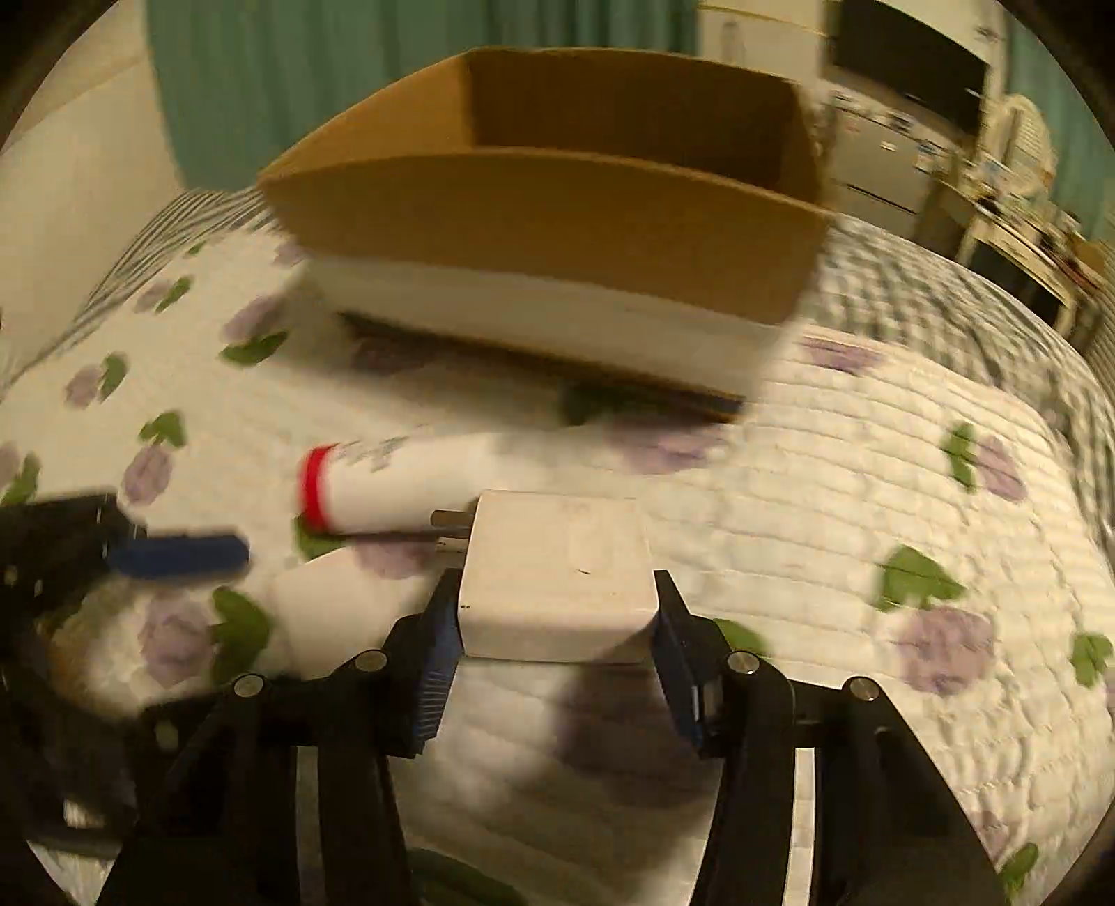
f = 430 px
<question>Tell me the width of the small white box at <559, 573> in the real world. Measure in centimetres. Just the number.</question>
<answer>4.8</answer>
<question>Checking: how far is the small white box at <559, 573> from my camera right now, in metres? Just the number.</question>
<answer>0.106</answer>
